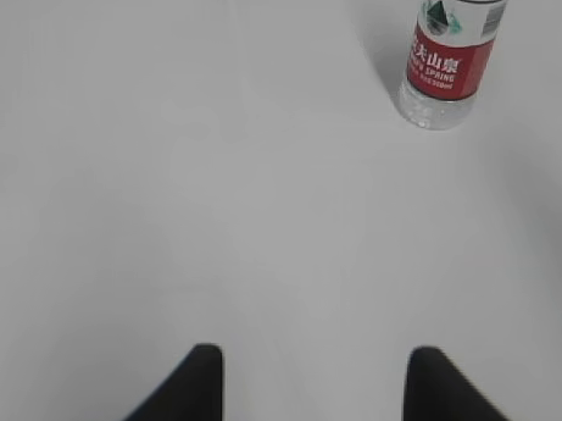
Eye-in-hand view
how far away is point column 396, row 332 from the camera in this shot 14.6 inches
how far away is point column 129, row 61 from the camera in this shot 21.7 inches
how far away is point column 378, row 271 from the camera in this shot 15.8 inches
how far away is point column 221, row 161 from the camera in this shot 18.4 inches
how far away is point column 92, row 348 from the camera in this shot 14.3 inches
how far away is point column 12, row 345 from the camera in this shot 14.4 inches
